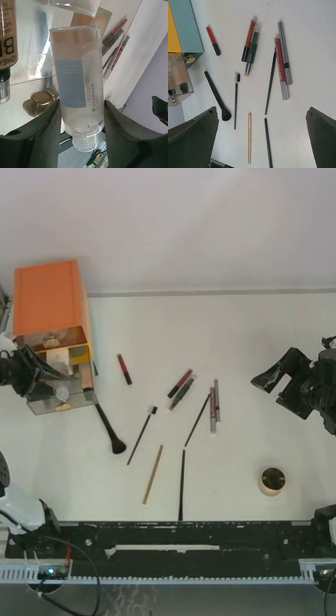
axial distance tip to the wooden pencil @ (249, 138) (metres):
0.103
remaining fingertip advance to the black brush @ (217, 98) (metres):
0.233
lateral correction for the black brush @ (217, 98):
left
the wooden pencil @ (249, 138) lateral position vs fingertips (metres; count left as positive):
+0.038
